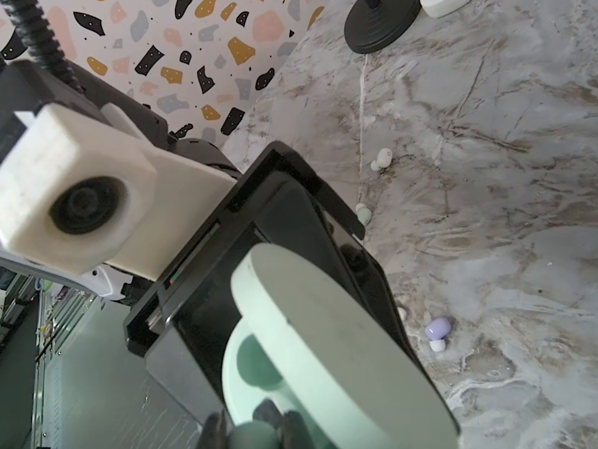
From the viewpoint, the spot at pixel (363, 54) is farther than the open mint charging case at (339, 378) by approximately 48.5 cm.
The spot at pixel (49, 310) is farther from the camera than the spot at pixel (212, 110) by 21.9 cm.
Checking the spot at pixel (291, 201) against the spot at pixel (51, 236), the one with less depth is the spot at pixel (51, 236).
Of the two, the spot at pixel (266, 188) and the spot at pixel (469, 215), the farther is the spot at pixel (469, 215).
